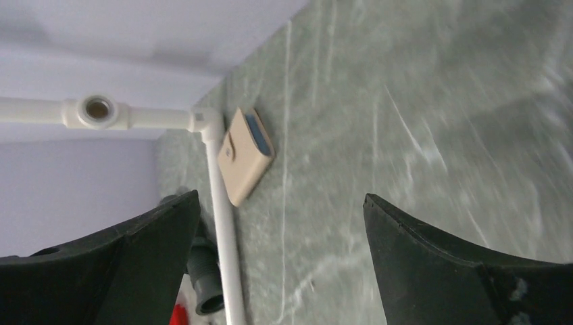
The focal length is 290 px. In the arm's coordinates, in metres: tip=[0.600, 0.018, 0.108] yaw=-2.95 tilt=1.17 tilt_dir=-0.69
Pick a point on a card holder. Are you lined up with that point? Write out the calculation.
Card holder: at (245, 157)
Spot straight below the gripper: (391, 183)
Gap right in the picture ≈ -0.176 m
Gap up in the picture ≈ 0.009 m
Picture right, in the arm's axes = (cos(yaw), sin(yaw)) = (cos(-2.95), sin(-2.95)) = (-0.982, -0.190)
Picture up, in the arm's axes = (-sin(yaw), cos(yaw)) = (0.190, -0.982)
Move = gap right * picture right + gap up * picture up = -0.176 * (-0.982, -0.190) + 0.009 * (0.190, -0.982) = (0.175, 0.025) m
New position = tip + move = (0.600, 0.018) + (0.175, 0.025) = (0.775, 0.043) m
Distance to move = sqrt(0.175^2 + 0.025^2) = 0.177 m
Lined up (within 0.02 m)? 0.177 >= 0.02, so no
